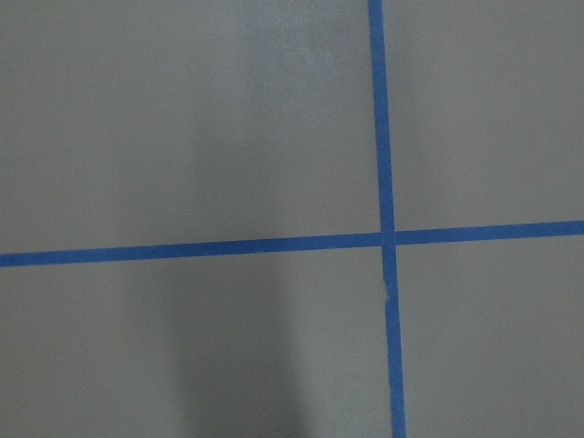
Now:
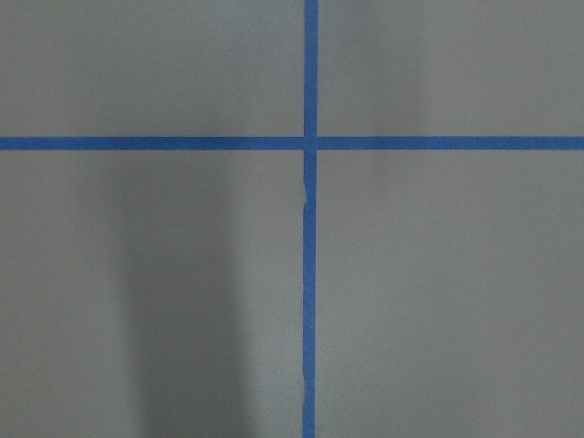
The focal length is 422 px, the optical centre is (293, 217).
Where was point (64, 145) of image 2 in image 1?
[137, 254]
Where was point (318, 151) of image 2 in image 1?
[398, 246]
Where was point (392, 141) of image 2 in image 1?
[476, 232]
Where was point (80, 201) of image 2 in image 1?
[153, 310]
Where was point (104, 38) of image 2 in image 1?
[175, 147]
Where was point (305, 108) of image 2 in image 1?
[380, 203]
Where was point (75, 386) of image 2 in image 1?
out of view
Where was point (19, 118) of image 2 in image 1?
[92, 229]
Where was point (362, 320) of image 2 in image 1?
[457, 427]
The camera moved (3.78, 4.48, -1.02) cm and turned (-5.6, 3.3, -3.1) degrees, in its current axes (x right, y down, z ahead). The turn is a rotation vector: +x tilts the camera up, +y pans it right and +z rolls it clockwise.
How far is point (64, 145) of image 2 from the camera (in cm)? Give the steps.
Same point in image 1: (137, 254)
Lens distortion: small
With the camera's turn undone = (137, 254) rotated by (5.6, -3.3, 3.1) degrees = (109, 204)
Parallax in y = 204 - 145 = 59 px
Pixels from centre = 204 - 217 = -13 px
Depth = (focal length × move down - pixels from centre × move ahead) / parallax = (422 × 4.48 - (-13) × (-1.02)) / 59 = (1890.56 - 13.26) / 59 = 1877.3 / 59 = 31.8 cm
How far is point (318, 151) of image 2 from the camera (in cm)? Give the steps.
Same point in image 1: (398, 246)
Lens distortion: small
With the camera's turn undone = (398, 246) rotated by (5.6, -3.3, 3.1) degrees = (372, 210)
Parallax in y = 210 - 151 = 59 px
Pixels from centre = 210 - 217 = -7 px
Depth = (focal length × move down - pixels from centre × move ahead) / parallax = (422 × 4.48 - (-7) × (-1.02)) / 59 = (1890.56 - 7.14) / 59 = 1883.42 / 59 = 31.9 cm
